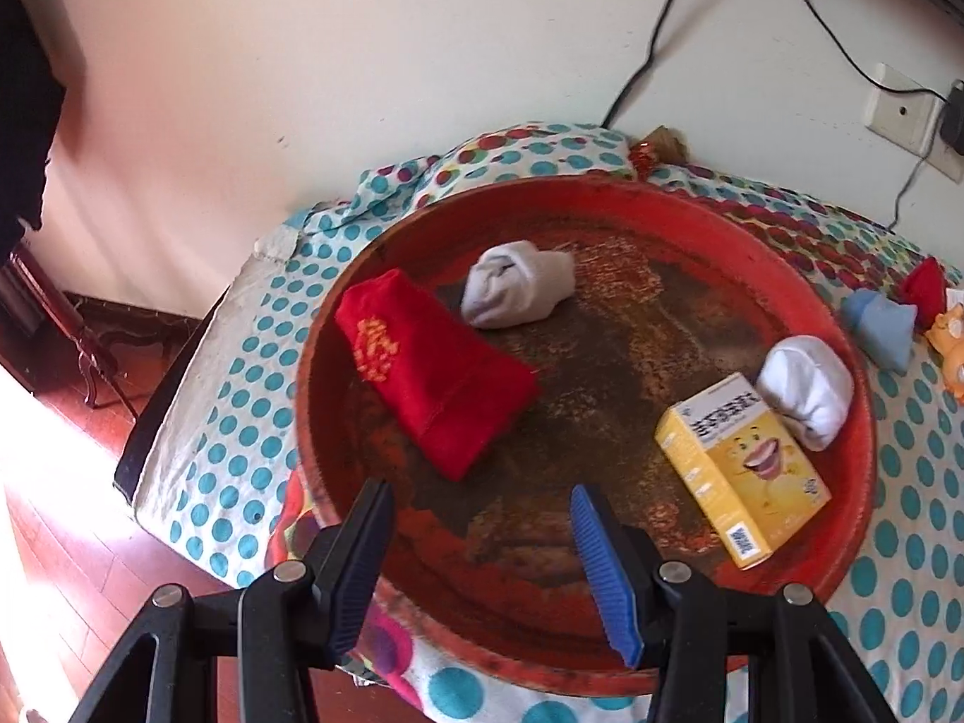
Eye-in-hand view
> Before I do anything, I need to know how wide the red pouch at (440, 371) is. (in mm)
roughly 54 mm
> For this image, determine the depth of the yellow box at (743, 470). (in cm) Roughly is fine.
roughly 17 cm
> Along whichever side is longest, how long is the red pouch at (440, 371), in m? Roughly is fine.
roughly 0.10 m
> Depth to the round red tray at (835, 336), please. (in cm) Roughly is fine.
roughly 21 cm
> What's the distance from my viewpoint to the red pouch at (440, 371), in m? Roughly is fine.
roughly 0.19 m
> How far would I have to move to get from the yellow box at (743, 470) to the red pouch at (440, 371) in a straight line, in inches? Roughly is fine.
roughly 6 in
